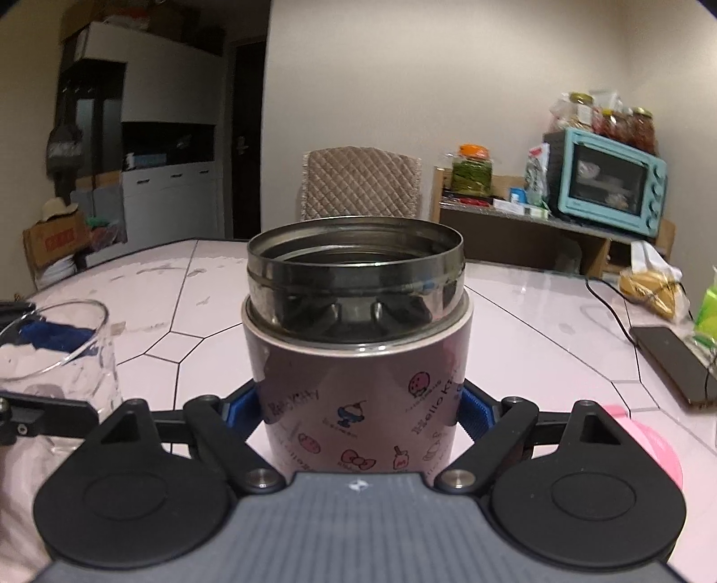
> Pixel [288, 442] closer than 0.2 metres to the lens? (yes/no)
yes
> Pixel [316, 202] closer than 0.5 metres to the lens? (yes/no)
no
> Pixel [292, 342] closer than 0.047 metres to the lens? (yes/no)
no
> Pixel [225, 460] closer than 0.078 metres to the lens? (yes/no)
yes
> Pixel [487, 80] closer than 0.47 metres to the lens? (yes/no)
no
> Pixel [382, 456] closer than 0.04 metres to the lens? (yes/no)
no
